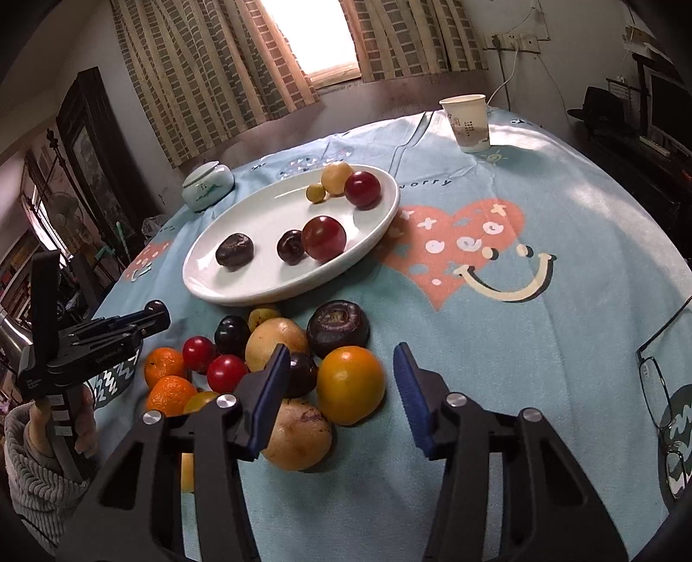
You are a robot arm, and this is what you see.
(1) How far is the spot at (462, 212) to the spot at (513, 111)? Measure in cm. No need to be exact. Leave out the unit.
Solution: 99
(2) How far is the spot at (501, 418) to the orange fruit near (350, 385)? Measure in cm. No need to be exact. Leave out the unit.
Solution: 7
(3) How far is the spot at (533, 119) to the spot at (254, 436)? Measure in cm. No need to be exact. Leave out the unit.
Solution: 130
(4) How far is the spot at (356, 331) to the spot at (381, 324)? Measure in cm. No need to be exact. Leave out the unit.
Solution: 2
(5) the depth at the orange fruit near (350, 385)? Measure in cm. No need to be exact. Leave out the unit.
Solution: 12
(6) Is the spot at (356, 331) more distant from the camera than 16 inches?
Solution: no
